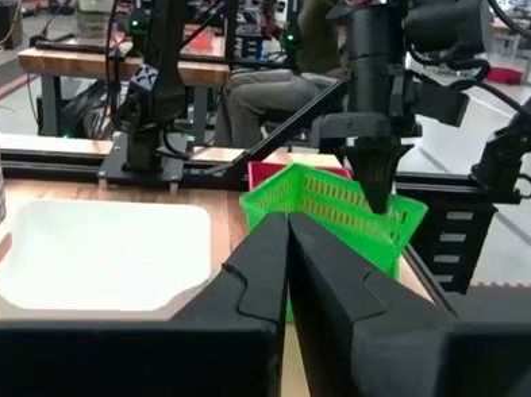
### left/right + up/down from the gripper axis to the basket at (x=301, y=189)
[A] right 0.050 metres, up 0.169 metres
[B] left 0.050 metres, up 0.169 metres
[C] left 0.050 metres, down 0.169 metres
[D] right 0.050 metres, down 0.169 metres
[D]

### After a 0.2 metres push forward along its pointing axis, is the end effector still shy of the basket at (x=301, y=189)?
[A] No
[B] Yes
[B]

